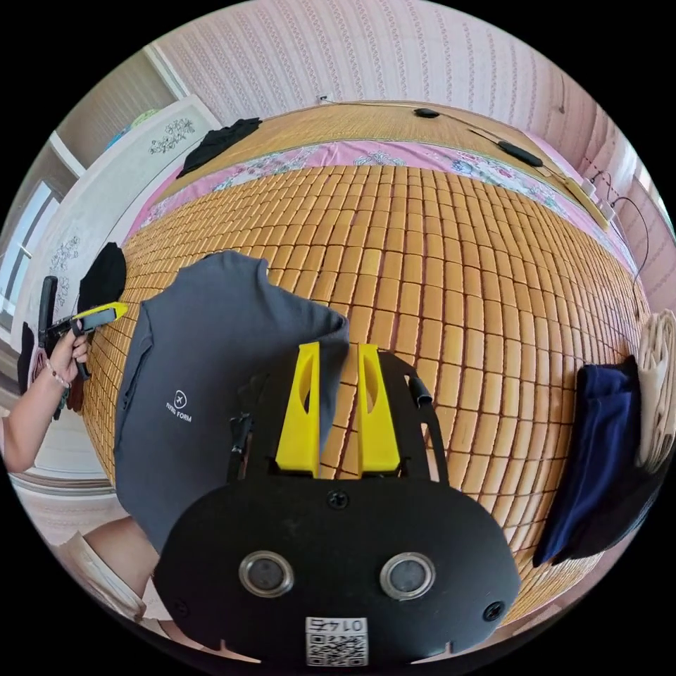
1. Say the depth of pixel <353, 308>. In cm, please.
It's roughly 23.1 centimetres from the lens.
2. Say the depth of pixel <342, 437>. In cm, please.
It's roughly 19.2 centimetres from the lens.
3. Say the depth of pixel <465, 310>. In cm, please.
It's roughly 20.5 centimetres from the lens.
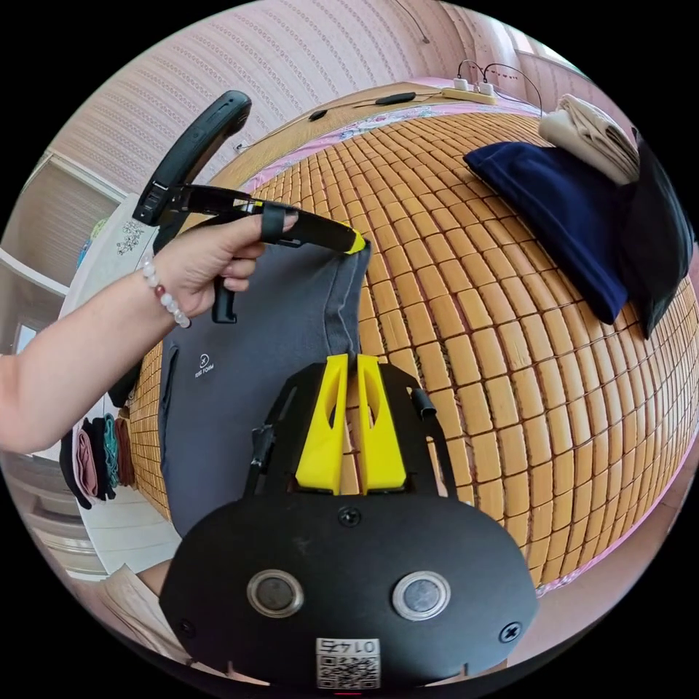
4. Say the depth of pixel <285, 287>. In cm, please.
It's roughly 27.9 centimetres from the lens.
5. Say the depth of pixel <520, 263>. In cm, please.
It's roughly 16.2 centimetres from the lens.
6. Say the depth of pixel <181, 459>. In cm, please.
It's roughly 31.7 centimetres from the lens.
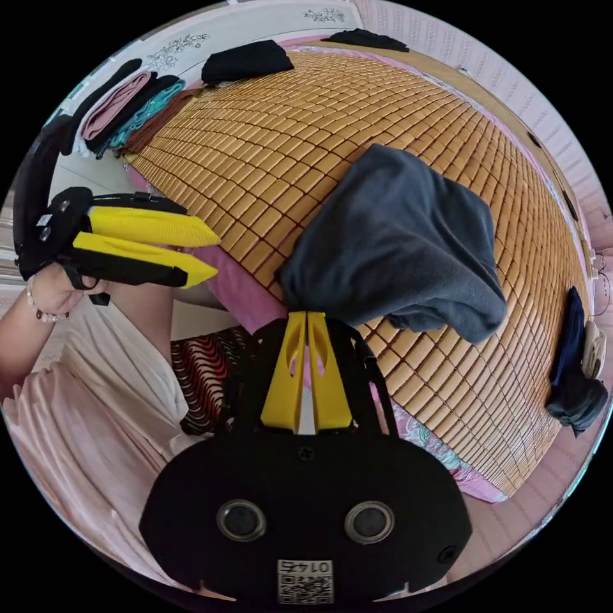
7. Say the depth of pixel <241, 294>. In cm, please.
It's roughly 25.8 centimetres from the lens.
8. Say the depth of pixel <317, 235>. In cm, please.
It's roughly 21.2 centimetres from the lens.
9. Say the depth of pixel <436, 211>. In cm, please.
It's roughly 18.9 centimetres from the lens.
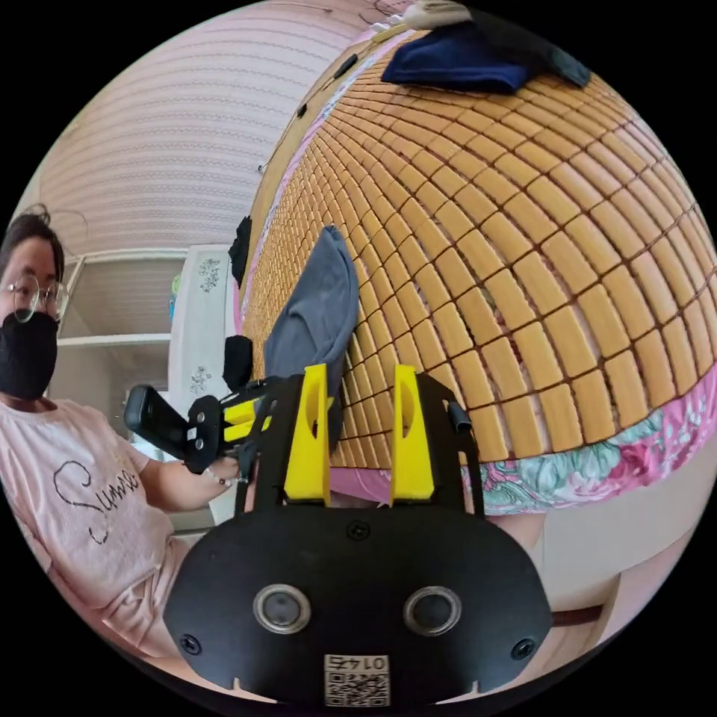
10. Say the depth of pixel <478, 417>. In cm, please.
It's roughly 14.9 centimetres from the lens.
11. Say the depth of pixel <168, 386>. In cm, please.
It's roughly 129.1 centimetres from the lens.
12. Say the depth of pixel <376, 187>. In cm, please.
It's roughly 23.1 centimetres from the lens.
